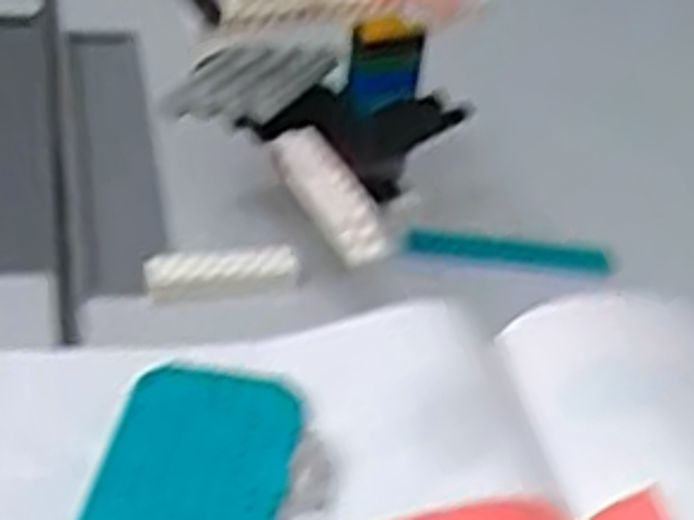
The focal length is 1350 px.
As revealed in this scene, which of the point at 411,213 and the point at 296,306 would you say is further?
the point at 411,213

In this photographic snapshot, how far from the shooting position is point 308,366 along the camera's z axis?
1.659ft

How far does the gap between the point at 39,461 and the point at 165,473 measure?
0.044 meters

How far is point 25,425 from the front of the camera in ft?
1.540

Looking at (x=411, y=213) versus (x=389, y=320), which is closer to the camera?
(x=389, y=320)

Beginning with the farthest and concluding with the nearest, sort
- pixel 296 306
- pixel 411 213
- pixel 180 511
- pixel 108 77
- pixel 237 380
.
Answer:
pixel 108 77 → pixel 411 213 → pixel 296 306 → pixel 237 380 → pixel 180 511

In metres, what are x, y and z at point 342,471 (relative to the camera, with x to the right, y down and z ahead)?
(-0.002, 0.074, 0.472)

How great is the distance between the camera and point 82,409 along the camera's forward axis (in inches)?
18.77

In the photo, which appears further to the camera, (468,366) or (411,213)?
(411,213)

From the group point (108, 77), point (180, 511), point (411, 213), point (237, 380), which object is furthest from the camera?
point (108, 77)

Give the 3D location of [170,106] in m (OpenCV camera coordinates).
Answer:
(-0.071, -0.062, 0.550)

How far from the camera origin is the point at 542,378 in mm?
524

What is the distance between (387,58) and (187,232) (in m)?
0.122

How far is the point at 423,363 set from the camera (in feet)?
1.680

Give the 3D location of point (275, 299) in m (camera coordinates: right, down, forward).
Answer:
(-0.030, 0.017, 0.570)

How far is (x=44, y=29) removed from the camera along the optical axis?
73.1cm

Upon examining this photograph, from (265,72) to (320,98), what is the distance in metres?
0.033

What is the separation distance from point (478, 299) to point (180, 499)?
0.518 feet

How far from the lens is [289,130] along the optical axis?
0.577 meters

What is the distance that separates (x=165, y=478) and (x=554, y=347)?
168 millimetres

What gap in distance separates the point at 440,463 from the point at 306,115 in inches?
7.30

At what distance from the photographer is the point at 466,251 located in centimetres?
61.2

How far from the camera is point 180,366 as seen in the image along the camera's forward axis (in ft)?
1.634
